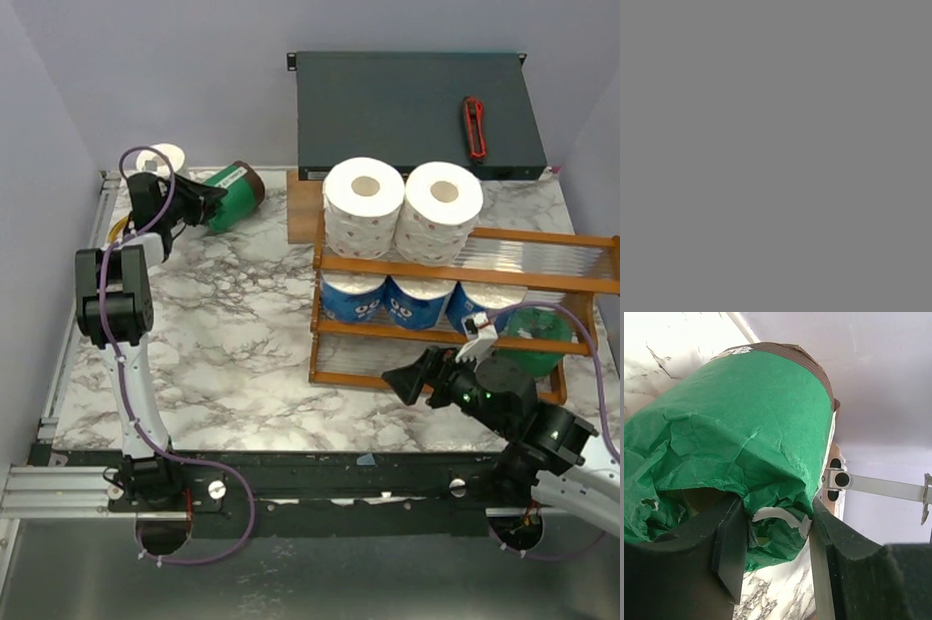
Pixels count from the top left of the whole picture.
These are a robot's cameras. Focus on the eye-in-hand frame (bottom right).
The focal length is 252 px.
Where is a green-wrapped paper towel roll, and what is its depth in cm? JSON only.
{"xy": [726, 427], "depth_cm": 10.4}
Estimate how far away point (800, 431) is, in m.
0.128
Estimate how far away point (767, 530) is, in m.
0.119
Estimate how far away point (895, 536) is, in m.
0.879
